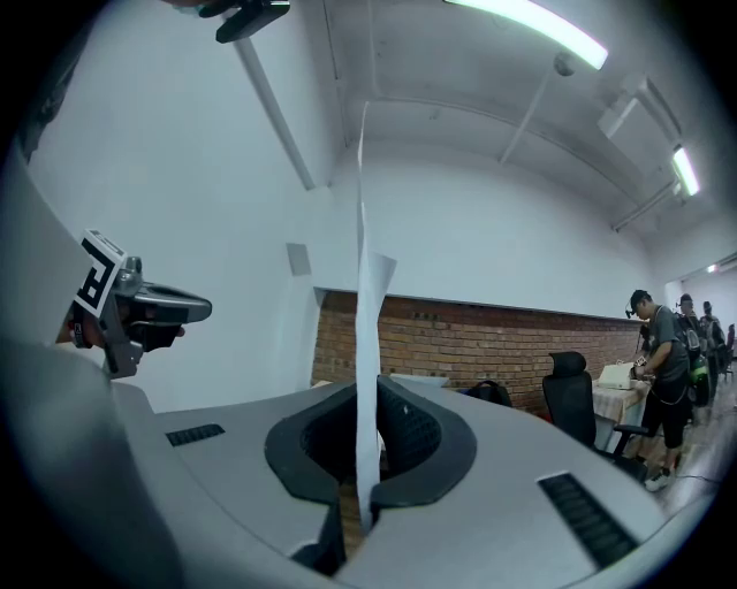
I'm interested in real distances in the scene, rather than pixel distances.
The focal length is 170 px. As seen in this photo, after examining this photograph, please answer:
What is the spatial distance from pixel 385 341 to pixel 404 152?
71.40 inches

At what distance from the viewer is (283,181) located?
2.942 ft

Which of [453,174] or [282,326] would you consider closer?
[282,326]

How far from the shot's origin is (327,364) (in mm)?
1213

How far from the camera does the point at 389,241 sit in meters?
1.242

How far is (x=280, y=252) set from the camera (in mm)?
1011

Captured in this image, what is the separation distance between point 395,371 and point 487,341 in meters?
0.732

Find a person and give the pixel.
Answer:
(662, 369)

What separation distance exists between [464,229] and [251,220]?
141.5cm

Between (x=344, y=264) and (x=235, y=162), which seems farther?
(x=344, y=264)

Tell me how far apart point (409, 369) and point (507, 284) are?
952mm

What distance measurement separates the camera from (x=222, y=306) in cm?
62.6

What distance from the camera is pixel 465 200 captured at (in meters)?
1.287

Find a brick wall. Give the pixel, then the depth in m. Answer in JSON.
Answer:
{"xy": [484, 346], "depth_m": 1.151}

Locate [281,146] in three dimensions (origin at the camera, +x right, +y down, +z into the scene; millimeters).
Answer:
(-547, -876, 780)

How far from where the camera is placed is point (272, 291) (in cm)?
98.1

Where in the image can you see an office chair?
[569, 398]

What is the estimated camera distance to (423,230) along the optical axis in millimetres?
1244

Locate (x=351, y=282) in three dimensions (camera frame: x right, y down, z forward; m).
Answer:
(-0.150, -0.078, 1.191)

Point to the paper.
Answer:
(370, 322)

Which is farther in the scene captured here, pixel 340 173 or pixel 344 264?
pixel 340 173
